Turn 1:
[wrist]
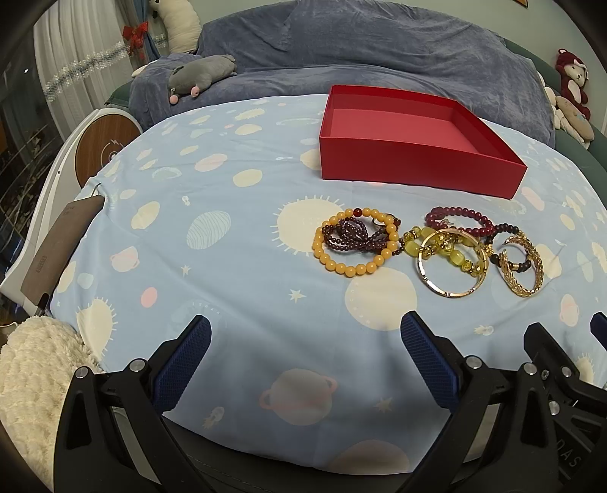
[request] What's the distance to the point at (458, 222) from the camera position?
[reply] Looking through the camera, the point at (458, 222) is about 18.4 centimetres away.
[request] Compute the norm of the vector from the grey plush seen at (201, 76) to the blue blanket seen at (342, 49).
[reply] Measured in 3D, the distance from the grey plush seen at (201, 76) to the blue blanket seen at (342, 49) is 73.7 centimetres.
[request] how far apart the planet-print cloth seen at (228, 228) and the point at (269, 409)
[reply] Taking depth into account, the planet-print cloth seen at (228, 228) and the point at (269, 409) are 15.2 centimetres apart.
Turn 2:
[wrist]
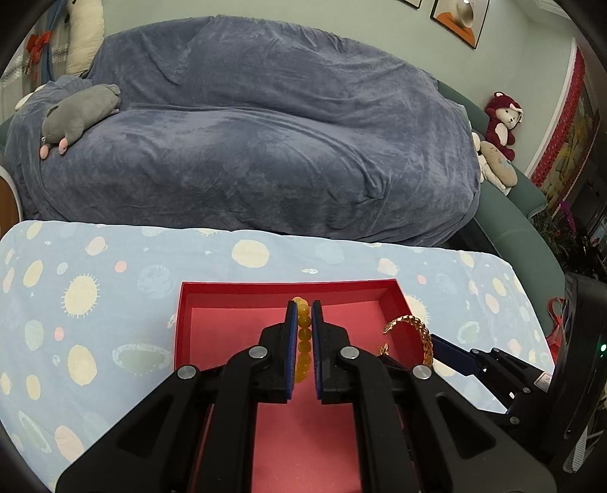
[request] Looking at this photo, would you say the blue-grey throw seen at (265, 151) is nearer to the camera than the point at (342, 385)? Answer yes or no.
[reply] No.
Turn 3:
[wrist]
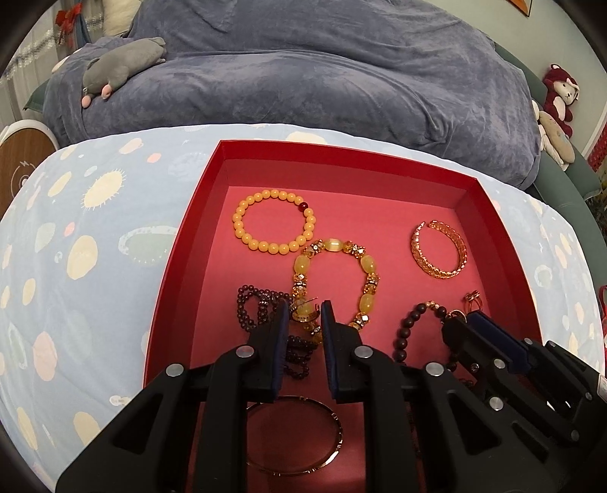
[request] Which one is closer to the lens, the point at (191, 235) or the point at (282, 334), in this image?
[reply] Of the point at (191, 235) and the point at (282, 334), the lower depth value goes to the point at (282, 334).
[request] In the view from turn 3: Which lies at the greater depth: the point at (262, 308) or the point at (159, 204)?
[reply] Of the point at (262, 308) and the point at (159, 204), the more distant from the viewpoint is the point at (159, 204).
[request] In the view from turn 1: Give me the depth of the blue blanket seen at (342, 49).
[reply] The blue blanket seen at (342, 49) lies at roughly 90.3 centimetres from the camera.
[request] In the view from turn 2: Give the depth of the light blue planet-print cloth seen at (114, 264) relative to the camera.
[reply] Measured from the camera, the light blue planet-print cloth seen at (114, 264) is 23.5 centimetres away.
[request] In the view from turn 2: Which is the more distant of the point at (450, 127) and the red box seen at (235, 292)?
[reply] Of the two, the point at (450, 127) and the red box seen at (235, 292), the farther is the point at (450, 127).
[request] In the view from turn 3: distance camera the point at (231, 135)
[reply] The range from the camera to the point at (231, 135) is 25.0 centimetres.
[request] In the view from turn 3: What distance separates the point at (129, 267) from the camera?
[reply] The estimated depth of the point at (129, 267) from the camera is 14.6 centimetres.
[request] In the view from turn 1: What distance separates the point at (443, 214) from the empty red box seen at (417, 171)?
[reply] A straight line from the point at (443, 214) to the empty red box seen at (417, 171) would be 5.0 centimetres long.
